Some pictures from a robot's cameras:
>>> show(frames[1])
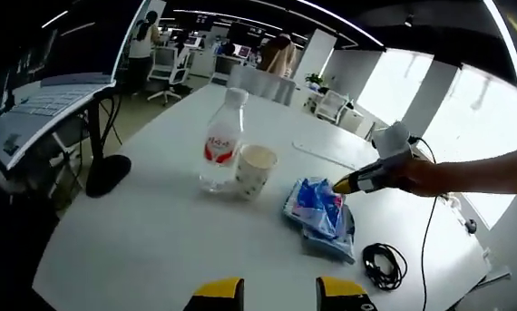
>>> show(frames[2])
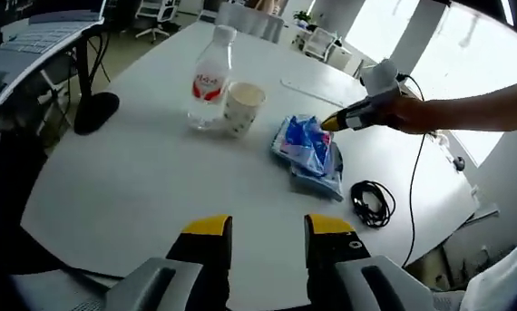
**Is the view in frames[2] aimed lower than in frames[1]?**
yes

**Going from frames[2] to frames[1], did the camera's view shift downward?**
no

